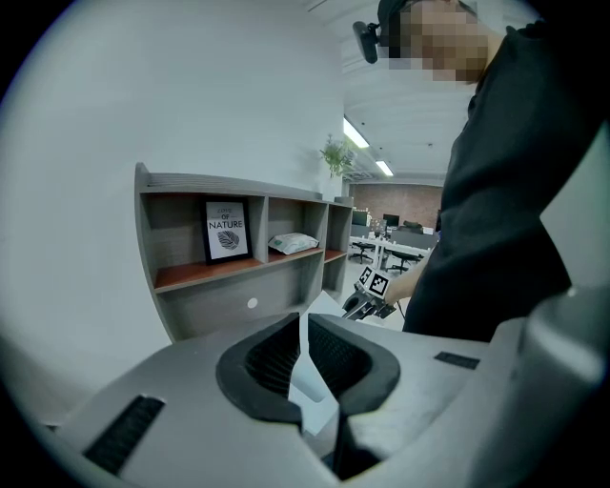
whats closer to the camera pixel (x=422, y=163) or pixel (x=400, y=185) Answer: pixel (x=422, y=163)
How far is pixel (x=319, y=194) from me, looking through this camera, in meters? Round it. Answer: 0.8
Which is closer to where the photo was taken from, pixel (x=353, y=231) or pixel (x=386, y=208)? Answer: pixel (x=353, y=231)
